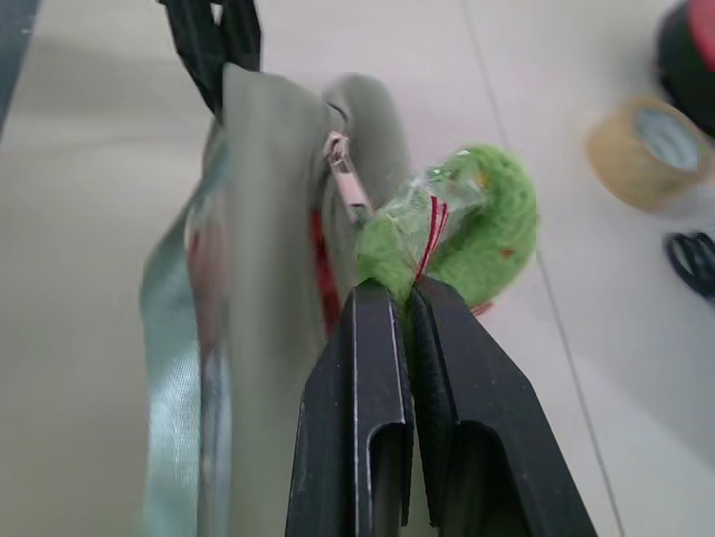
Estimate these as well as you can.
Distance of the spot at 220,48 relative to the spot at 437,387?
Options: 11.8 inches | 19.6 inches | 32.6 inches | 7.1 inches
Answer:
7.1 inches
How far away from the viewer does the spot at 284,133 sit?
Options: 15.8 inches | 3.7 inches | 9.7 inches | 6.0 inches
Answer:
6.0 inches
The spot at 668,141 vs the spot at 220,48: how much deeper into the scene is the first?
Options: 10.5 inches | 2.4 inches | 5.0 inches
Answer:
10.5 inches
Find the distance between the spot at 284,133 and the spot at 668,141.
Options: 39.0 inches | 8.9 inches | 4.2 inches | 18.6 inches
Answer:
18.6 inches
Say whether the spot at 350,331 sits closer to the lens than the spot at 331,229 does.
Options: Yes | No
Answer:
Yes
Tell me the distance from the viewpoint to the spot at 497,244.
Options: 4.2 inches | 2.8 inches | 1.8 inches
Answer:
4.2 inches
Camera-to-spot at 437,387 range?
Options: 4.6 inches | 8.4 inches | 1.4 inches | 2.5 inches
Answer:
2.5 inches
